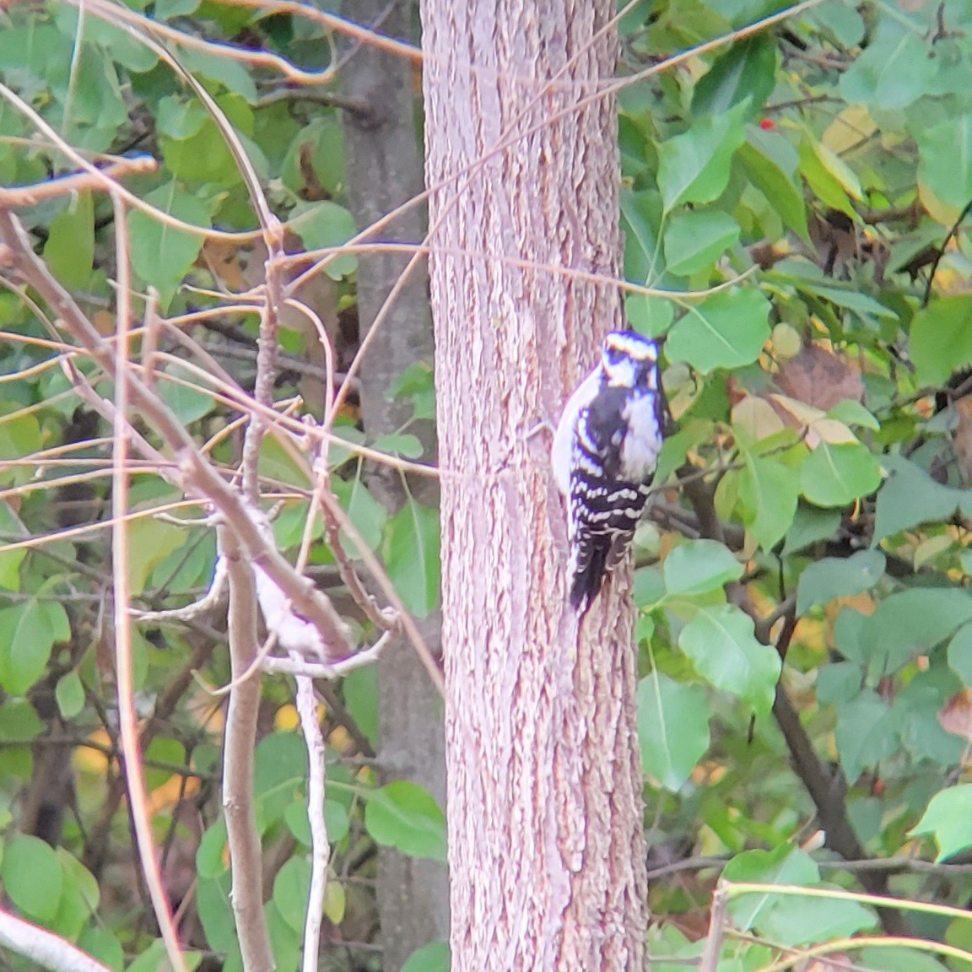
Hey, how wide's the brown dried leaf at pixel 820,378? Roughly is fine.

~4 cm

How wide is the broad green leaf at pixel 166,241 where the fingers would close on it? Roughly is fine.

~4 cm

how long is the thing, the broad green leaf at pixel 166,241
Roughly is fine.

~7 cm

please estimate depth for the broad green leaf at pixel 166,241
Roughly is fine.

~104 cm

In the actual world, the broad green leaf at pixel 166,241 is how far from the brown dried leaf at pixel 820,378? Roughly is fine.

~42 cm

